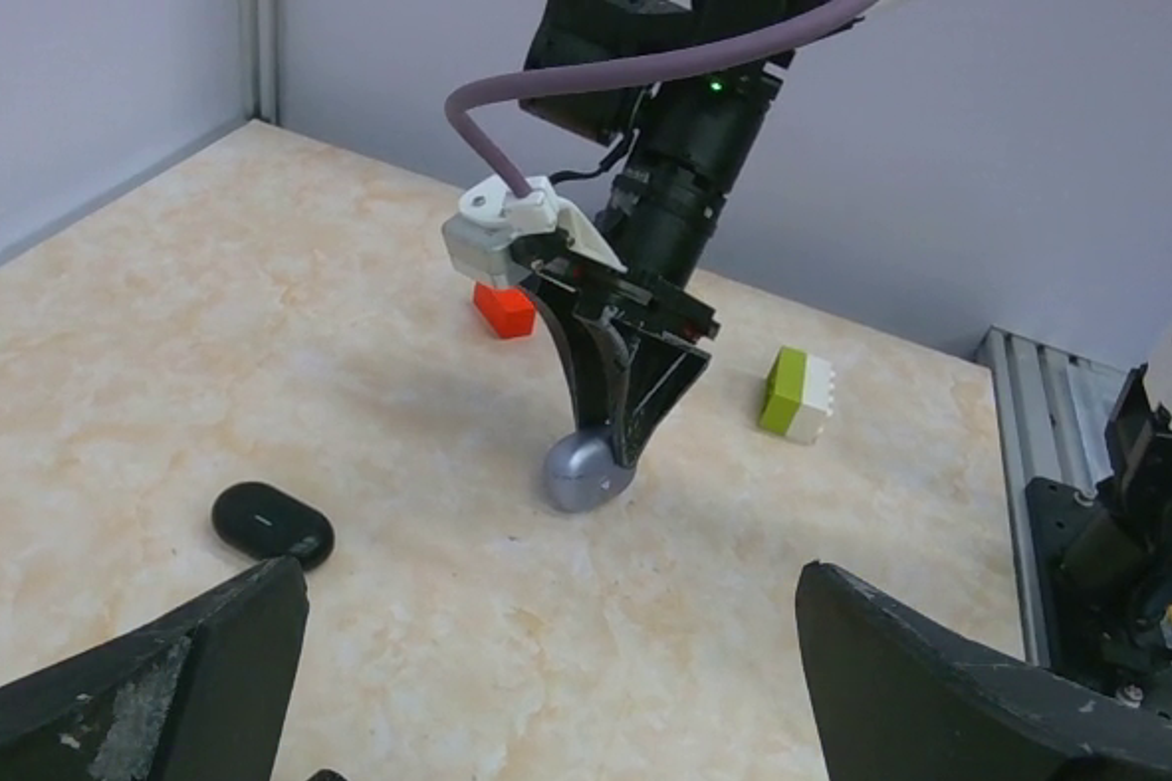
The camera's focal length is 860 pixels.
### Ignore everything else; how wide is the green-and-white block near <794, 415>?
It measures about 1.9 in.

